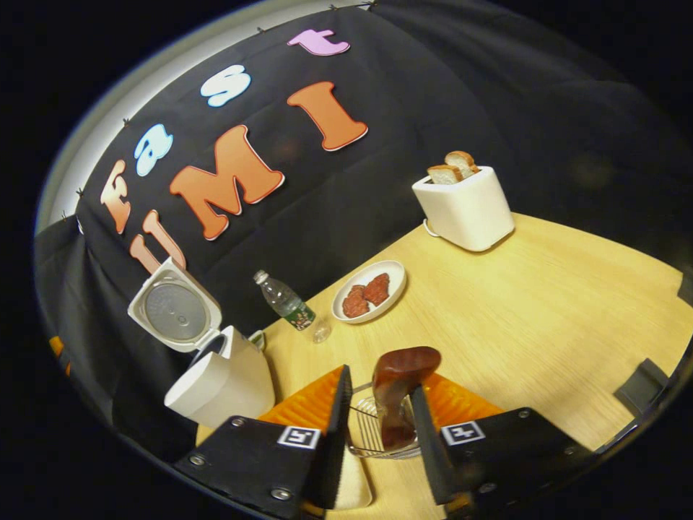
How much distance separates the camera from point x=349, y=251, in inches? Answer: Roughly 30.7 inches
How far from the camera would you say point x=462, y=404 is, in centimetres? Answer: Roughly 7.8 centimetres
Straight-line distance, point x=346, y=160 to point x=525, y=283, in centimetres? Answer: Roughly 62.6 centimetres
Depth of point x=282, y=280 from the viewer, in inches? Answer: Roughly 31.5 inches
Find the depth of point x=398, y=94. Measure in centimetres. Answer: Roughly 58.3 centimetres
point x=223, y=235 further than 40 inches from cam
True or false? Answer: False
